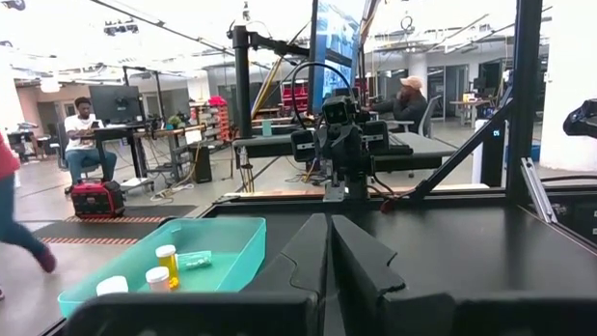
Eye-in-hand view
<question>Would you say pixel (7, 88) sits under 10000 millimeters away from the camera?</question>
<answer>Yes</answer>
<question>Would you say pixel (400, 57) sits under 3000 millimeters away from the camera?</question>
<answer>No</answer>
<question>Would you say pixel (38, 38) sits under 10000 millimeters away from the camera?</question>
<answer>Yes</answer>
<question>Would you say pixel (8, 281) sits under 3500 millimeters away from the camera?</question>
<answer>Yes</answer>
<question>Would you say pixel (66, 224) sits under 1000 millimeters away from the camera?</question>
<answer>No</answer>
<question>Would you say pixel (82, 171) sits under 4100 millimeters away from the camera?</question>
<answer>Yes</answer>
